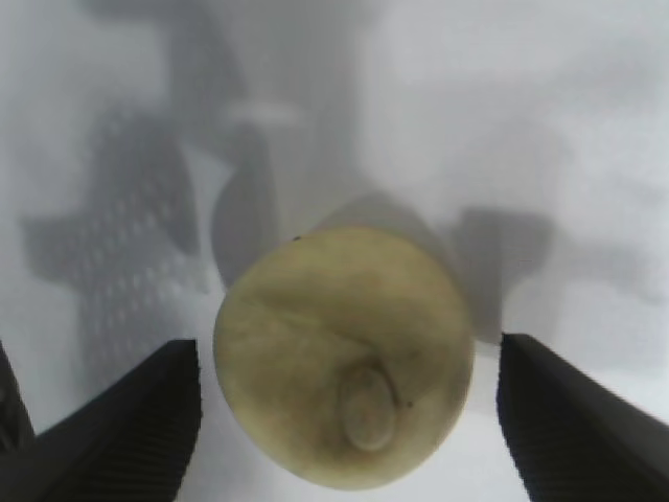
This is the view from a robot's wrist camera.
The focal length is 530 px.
Question: So how far away from us is point <261, 247> in this picture, in centimetres?
Answer: 16.3 cm

Question: So how far away from us is point <105, 167> in this picture, in centimetres?
Answer: 17.2 cm

Question: So how far away from us is point <361, 398> in this picture, in centimetres?
Answer: 12.1 cm

Question: So how far away from us is point <225, 266> in this picture, in centimetres?
Answer: 16.9 cm

Question: So how far away from us is point <75, 159> in this picture, in centimetres?
Answer: 17.5 cm

